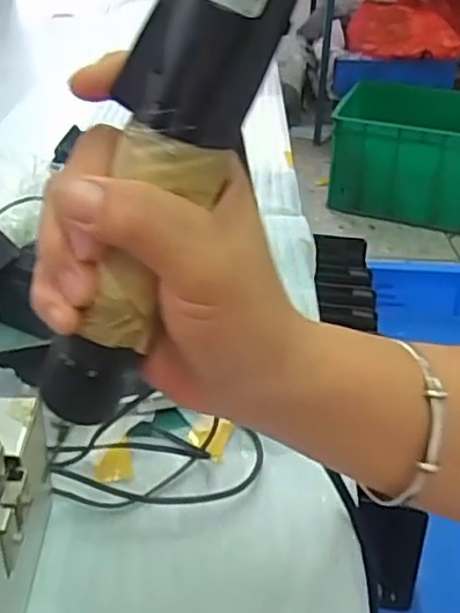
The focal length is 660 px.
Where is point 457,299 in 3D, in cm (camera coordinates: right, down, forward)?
(31.3, -1.4, 94.2)

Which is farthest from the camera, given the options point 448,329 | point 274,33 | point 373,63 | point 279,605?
point 373,63

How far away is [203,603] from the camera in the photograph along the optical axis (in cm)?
34.9

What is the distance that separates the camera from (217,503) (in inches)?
15.16

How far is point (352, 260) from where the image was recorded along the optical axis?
884 mm

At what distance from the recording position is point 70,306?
0.756 ft

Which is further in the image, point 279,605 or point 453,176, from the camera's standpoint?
point 453,176

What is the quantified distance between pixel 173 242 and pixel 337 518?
236mm

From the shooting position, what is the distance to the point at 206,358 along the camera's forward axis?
0.778 ft

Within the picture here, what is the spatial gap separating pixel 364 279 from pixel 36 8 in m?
1.311

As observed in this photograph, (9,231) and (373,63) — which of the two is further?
(373,63)

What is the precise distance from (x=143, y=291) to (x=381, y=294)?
76.7 centimetres

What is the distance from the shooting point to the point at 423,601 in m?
0.614

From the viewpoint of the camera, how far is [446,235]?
2.086m

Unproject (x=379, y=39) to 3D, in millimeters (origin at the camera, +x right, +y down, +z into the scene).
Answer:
(568, -1008, 2417)

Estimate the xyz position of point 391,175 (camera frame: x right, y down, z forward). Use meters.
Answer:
(0.514, -0.422, 2.103)

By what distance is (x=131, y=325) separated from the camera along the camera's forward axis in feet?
0.780

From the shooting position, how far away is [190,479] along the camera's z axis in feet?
1.329

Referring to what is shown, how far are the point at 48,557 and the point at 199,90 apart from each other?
269 mm

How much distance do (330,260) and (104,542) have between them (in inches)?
22.72

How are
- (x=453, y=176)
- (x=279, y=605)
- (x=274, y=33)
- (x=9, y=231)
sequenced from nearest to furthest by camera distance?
(x=274, y=33), (x=279, y=605), (x=9, y=231), (x=453, y=176)

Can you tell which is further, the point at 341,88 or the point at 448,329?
the point at 341,88

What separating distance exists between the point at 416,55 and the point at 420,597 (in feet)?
7.336
